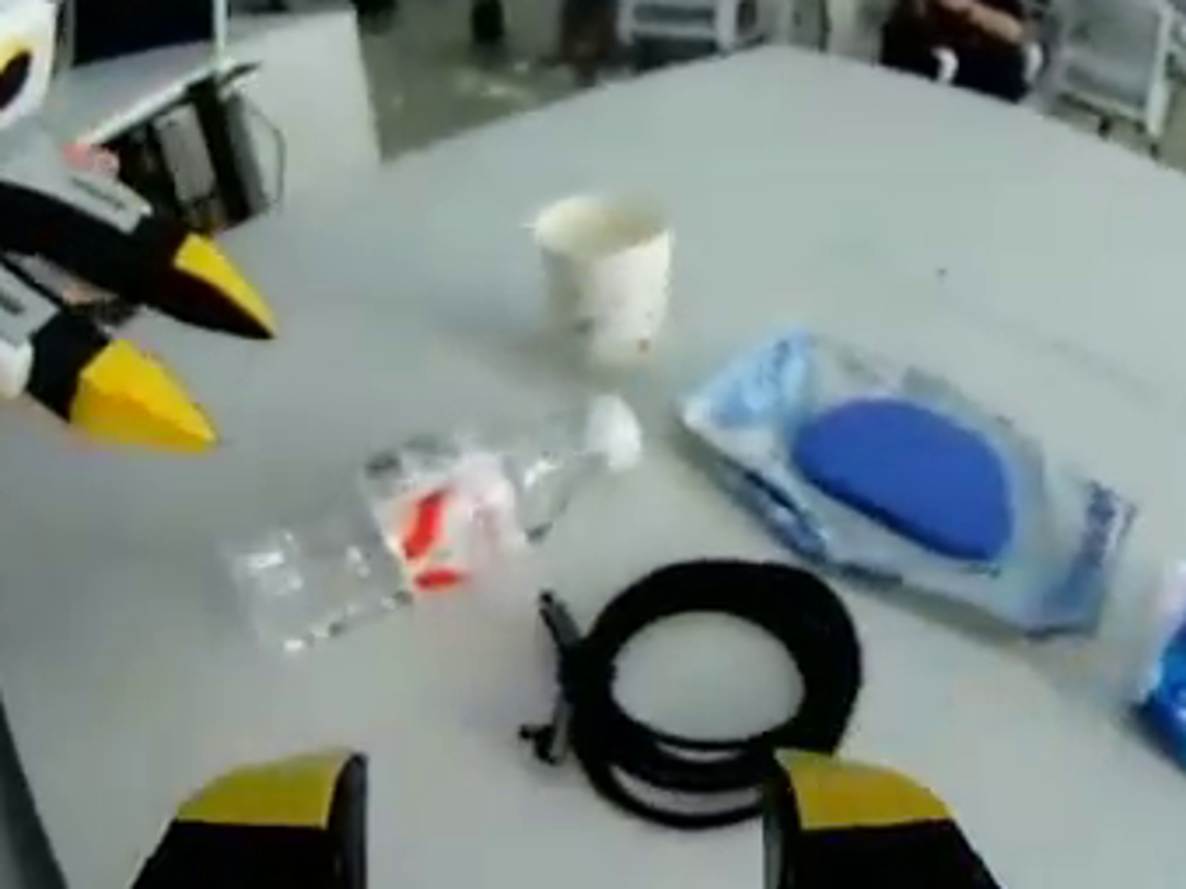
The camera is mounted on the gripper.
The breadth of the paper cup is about 5.9 centimeters.
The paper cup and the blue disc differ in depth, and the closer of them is the blue disc.
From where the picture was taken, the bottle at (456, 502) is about 26.9 centimeters away.
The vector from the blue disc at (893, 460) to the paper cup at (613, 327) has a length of 15.1 centimeters.
